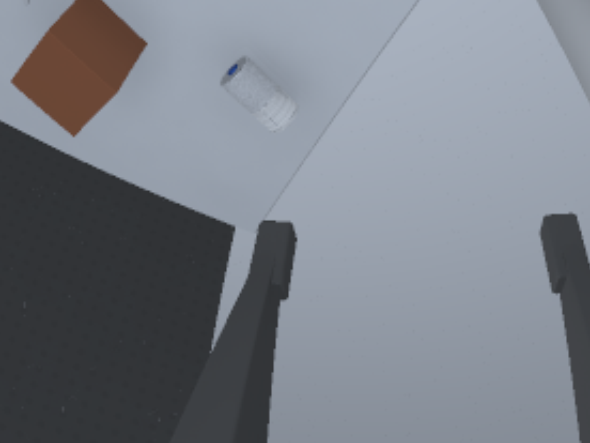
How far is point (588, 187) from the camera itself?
166.8 cm

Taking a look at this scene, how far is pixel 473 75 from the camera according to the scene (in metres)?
1.392

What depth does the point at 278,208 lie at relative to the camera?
74.70 inches

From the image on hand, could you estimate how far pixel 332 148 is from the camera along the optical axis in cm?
165.7

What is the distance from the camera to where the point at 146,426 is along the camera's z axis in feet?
1.565

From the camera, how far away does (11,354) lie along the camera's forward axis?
1.492 ft

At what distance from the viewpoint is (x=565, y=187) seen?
167.9 centimetres

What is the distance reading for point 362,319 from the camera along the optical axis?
2422mm

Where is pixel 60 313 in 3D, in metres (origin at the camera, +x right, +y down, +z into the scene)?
(-0.231, 0.096, 0.501)

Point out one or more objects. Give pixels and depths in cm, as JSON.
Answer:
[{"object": "cube", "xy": [80, 63], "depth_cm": 29.8}]

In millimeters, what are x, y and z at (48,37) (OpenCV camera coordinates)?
(-150, -99, 287)
